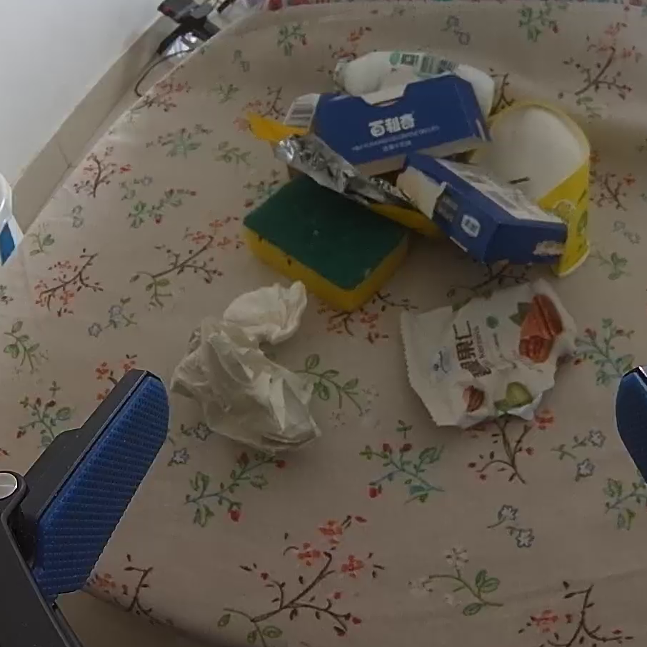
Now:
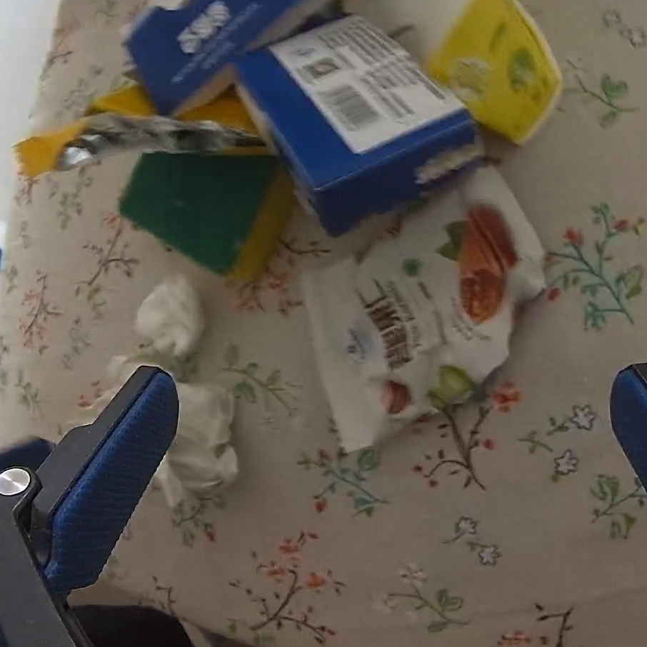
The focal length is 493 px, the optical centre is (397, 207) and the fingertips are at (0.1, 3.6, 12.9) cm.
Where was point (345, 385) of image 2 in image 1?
[429, 389]
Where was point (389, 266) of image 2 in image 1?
[478, 316]
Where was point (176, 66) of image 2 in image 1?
[360, 140]
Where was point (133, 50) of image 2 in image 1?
[317, 118]
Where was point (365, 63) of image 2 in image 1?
[500, 187]
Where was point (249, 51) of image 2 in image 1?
[420, 153]
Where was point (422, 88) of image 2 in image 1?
[537, 208]
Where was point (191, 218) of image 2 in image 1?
[325, 245]
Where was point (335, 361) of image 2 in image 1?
[421, 373]
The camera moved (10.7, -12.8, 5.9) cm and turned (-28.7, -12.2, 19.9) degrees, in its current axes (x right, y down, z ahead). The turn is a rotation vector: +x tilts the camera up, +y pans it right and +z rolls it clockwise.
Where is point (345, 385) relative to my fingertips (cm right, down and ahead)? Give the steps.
In image 1: (429, 389)
Lens distortion: small
With the camera's turn undone = (429, 389) rotated by (28.7, 12.2, -19.9) degrees = (551, 100)
Disparity in y = 100 - 385 = -285 px
Pixels from centre = 100 - 207 = -107 px
Depth = (focal length × move down - pixels from centre × move ahead) / disparity = (493 × (-12.8) - (-107) × 5.9) / (-285) = (-6310.4 - (-631.3)) / (-285) = -5679.1 / (-285) = 19.9 cm
Right of the camera ≈ -2.2 cm
Down from the camera ≈ 7.6 cm
From the fingertips = (right, down, depth) - fingertips = (-2.2, 7.6, 19.9) - (0.1, 3.6, 12.9) = (-2.3, 4.0, 7.0) cm
Between the fingers? no
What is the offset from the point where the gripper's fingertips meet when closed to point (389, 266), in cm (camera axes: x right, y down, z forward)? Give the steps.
In image 1: (478, 316)
Lens distortion: small
With the camera's turn undone = (478, 316) rotated by (28.7, 12.2, -19.9) degrees = (587, 8)
Disparity in y = 8 - 266 = -258 px
Pixels from centre = 8 - 207 = -199 px
Depth = (focal length × move down - pixels from centre × move ahead) / disparity = (493 × (-12.8) - (-199) × 5.9) / (-258) = (-6310.4 - (-1174.1)) / (-258) = -5136.3 / (-258) = 19.9 cm
Right of the camera = (x - centre x) × depth / focal length = (389 - 397) × 19.9 / 493 = -0.3 cm
Down from the camera = (y - centre y) × depth / focal length = (266 - 207) × 19.9 / 493 = 2.4 cm
From the fingertips = (right, down, depth) - fingertips = (-0.3, 2.4, 19.9) - (0.1, 3.6, 12.9) = (-0.4, -1.2, 7.0) cm
Between the fingers? no
